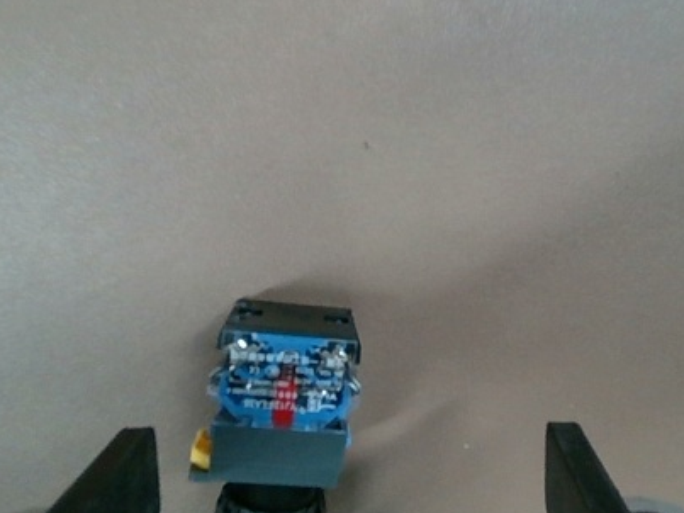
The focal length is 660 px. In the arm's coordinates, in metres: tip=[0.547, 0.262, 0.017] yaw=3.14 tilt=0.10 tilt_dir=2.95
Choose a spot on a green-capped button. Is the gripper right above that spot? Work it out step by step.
Green-capped button: pixel (282, 398)
Spot straight below the gripper: (356, 438)
Gap right in the picture ≈ -0.018 m
Gap up in the picture ≈ 0.011 m
Picture right, in the arm's axes = (cos(yaw), sin(yaw)) = (cos(3.14), sin(3.14)) = (-1.000, 0.002)
Picture up, in the arm's axes = (-sin(yaw), cos(yaw)) = (-0.002, -1.000)
Move = gap right · picture right + gap up · picture up = -0.018 · (-1.000, 0.002) + 0.011 · (-0.002, -1.000) = (0.018, -0.011) m
Goal = tip + move = (0.547, 0.262) + (0.018, -0.011) = (0.565, 0.251) m
Length of the move = √(0.018² + (-0.011)²) = 0.021 m
Lined up (within 0.02 m)? 0.021 ≥ 0.02, so no
